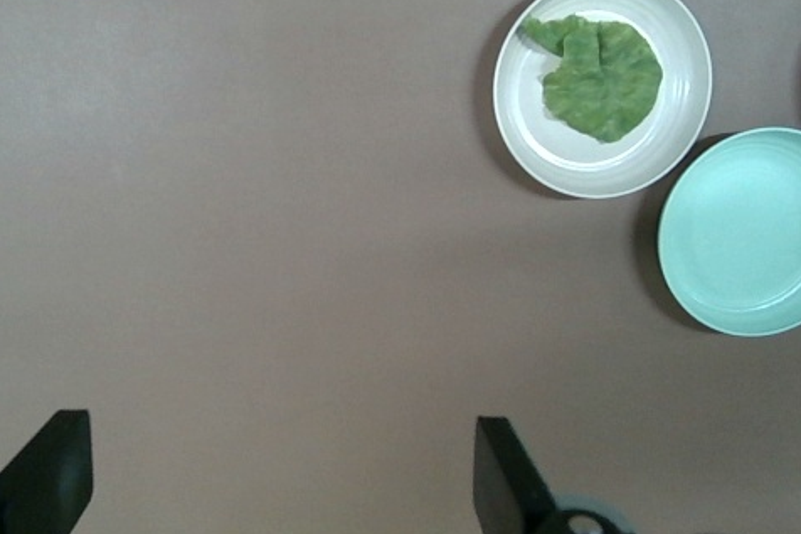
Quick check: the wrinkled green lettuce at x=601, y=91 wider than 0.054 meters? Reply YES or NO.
YES

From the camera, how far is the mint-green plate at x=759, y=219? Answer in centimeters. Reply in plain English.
The camera is separated from the mint-green plate at x=759, y=219 by 62.0 centimeters.

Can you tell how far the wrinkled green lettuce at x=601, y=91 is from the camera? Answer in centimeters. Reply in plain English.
In camera coordinates, the wrinkled green lettuce at x=601, y=91 has a depth of 58.9 centimeters.

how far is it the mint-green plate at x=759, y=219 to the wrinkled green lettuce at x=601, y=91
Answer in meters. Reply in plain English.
Between the mint-green plate at x=759, y=219 and the wrinkled green lettuce at x=601, y=91, the distance is 0.206 meters.

